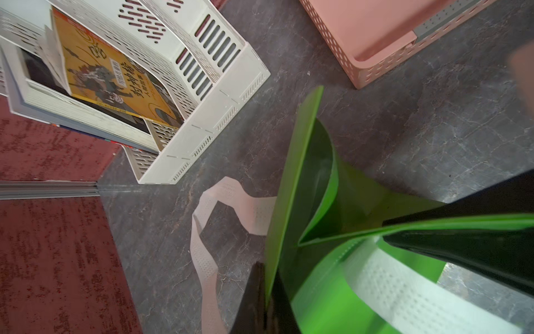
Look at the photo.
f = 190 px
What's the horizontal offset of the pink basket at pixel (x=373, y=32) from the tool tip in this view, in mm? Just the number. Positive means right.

+173

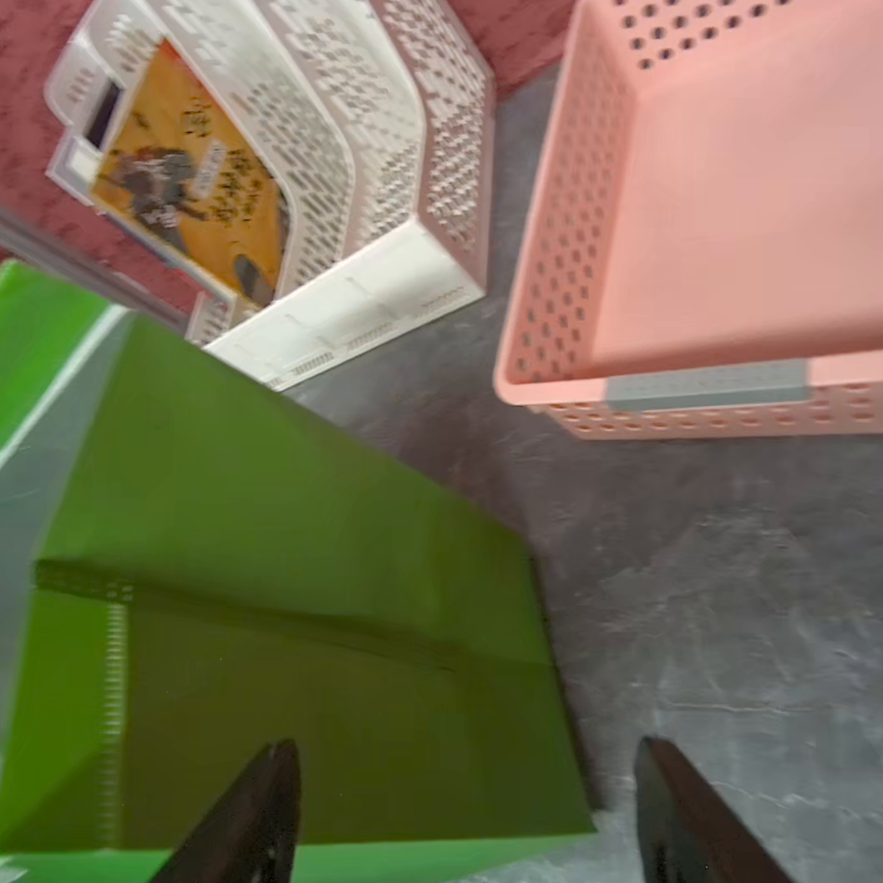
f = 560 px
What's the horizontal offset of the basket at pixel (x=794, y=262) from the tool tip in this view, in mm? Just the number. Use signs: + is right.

+181

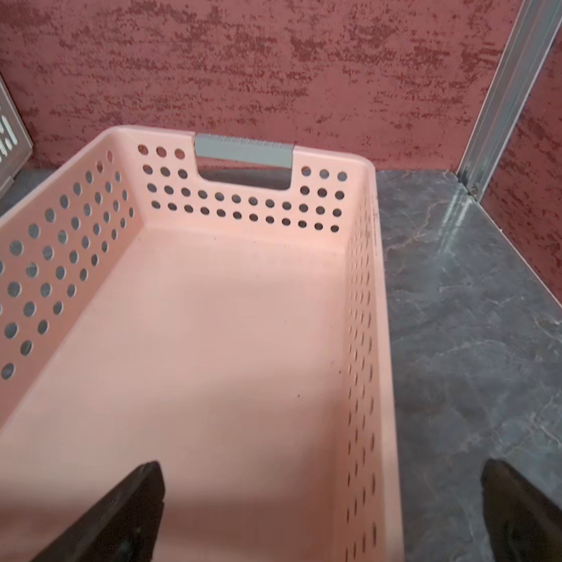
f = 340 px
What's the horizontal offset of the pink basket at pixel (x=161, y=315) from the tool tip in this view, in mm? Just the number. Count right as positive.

-115

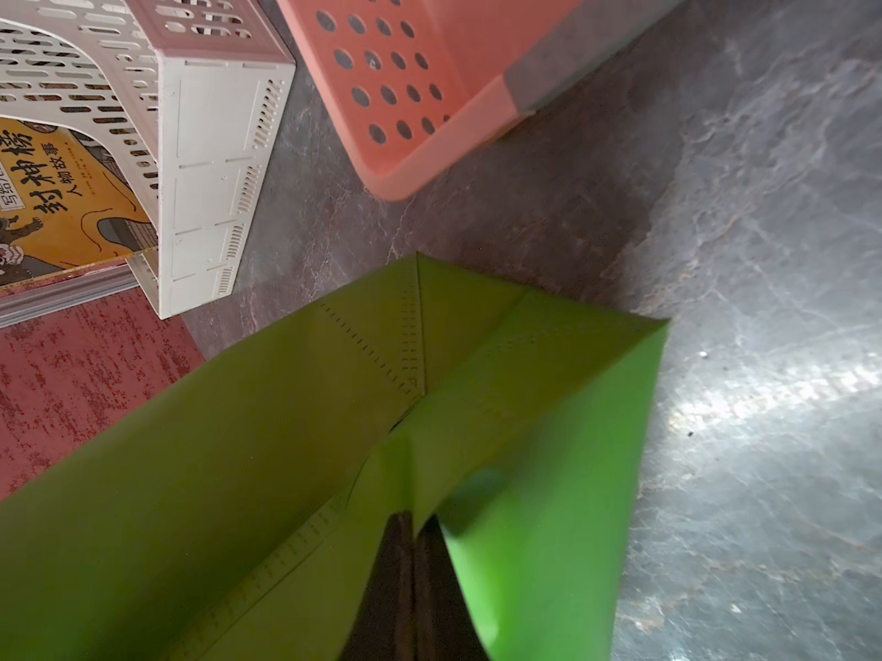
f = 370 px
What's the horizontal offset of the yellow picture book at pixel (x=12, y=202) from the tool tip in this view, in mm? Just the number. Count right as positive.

-316

